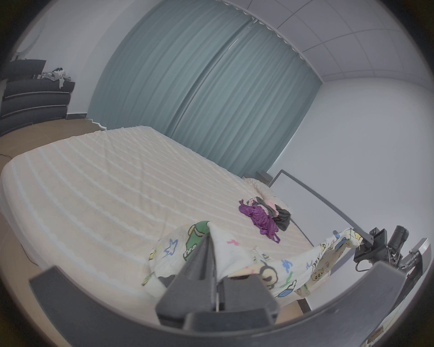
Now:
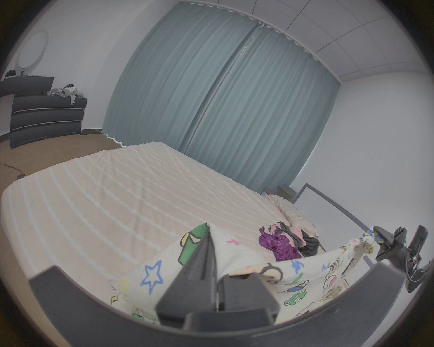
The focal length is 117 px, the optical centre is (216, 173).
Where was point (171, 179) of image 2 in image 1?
[163, 157]
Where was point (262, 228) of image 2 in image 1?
[241, 200]
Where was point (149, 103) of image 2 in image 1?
[138, 88]
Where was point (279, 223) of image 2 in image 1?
[255, 197]
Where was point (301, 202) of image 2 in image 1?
[276, 185]
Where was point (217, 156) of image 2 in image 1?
[202, 141]
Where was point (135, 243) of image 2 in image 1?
[142, 200]
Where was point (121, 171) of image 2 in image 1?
[120, 148]
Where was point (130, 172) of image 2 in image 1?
[128, 149]
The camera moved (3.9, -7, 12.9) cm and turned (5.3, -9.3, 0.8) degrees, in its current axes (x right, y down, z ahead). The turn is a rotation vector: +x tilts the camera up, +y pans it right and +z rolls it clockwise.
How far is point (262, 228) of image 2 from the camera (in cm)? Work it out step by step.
Match in image 1: (241, 200)
Lens distortion: too large to triangulate
Depth ~ 69.4 cm
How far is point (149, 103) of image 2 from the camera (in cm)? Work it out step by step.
Match in image 1: (138, 88)
Lens distortion: too large to triangulate
Depth ~ 134.9 cm
